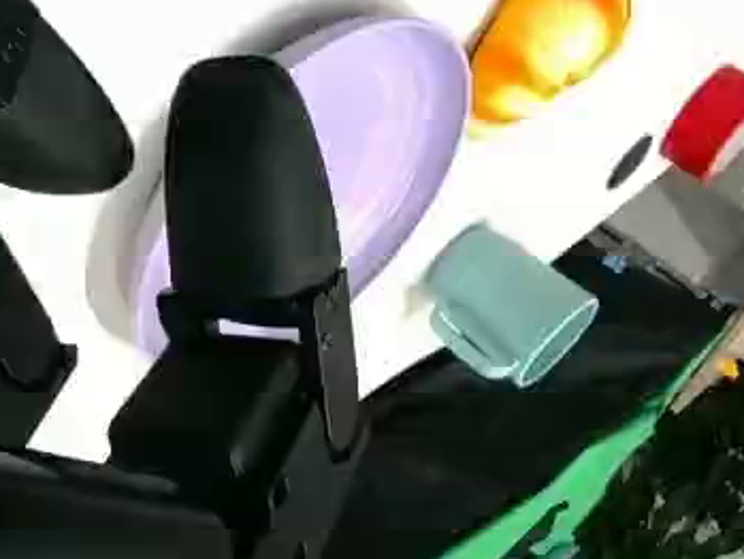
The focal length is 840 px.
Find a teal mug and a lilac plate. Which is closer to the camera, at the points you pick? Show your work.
Teal mug: at (508, 310), depth ≈ 54.7 cm
Lilac plate: at (367, 141), depth ≈ 39.5 cm
Compare the depths: 39.5 < 54.7
Closer to the camera: lilac plate
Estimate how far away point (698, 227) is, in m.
1.949
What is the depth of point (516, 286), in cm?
54.9
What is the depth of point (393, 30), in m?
0.325
